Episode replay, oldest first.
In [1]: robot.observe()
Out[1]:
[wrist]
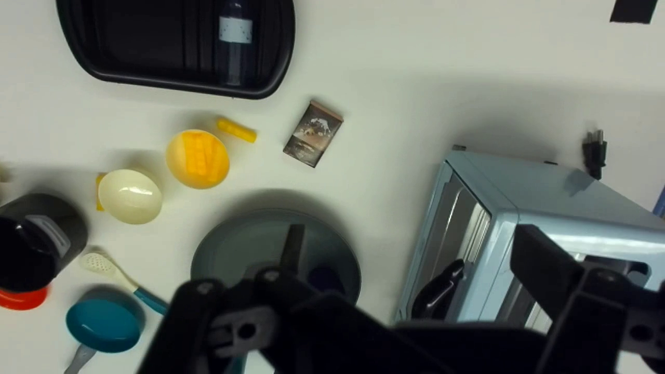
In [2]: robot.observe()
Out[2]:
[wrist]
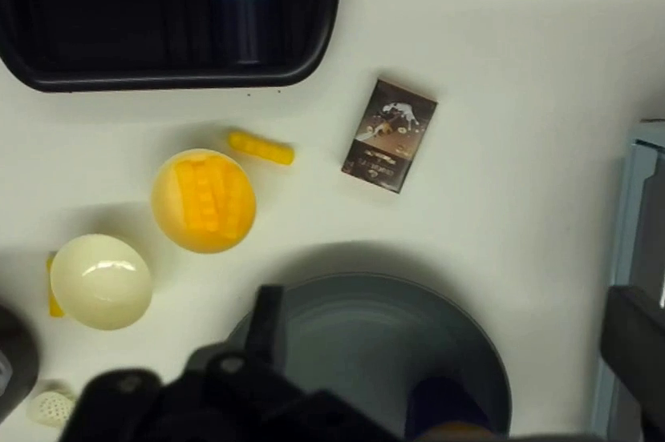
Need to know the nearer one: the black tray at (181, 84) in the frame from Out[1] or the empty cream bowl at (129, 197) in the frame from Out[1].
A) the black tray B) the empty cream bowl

A

